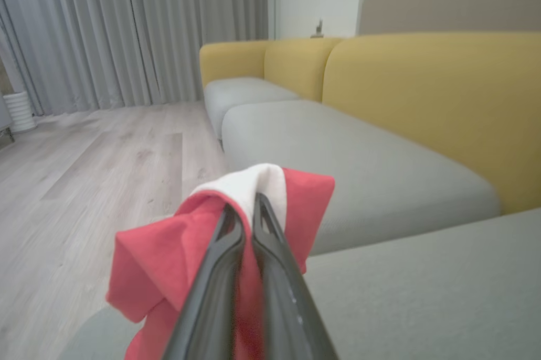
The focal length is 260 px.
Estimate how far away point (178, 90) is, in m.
3.35
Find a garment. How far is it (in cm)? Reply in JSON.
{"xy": [297, 188], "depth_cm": 12.0}
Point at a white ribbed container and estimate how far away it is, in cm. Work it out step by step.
Position in the image: (18, 102)
Opposite edges: (15, 93), (24, 131)
Size in the image = √((24 − 15)² + (131 − 93)²) = 39 px
True size ≈ 35.6 cm
Depth = focal length × true size ÷ size in the image = 260 × 35.6 ÷ 39 = 237.3 cm
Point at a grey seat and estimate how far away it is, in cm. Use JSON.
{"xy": [407, 193], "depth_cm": 59.3}
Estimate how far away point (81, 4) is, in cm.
271.5
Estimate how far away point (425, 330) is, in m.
0.28
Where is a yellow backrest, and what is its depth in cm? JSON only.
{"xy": [477, 93], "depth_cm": 68.0}
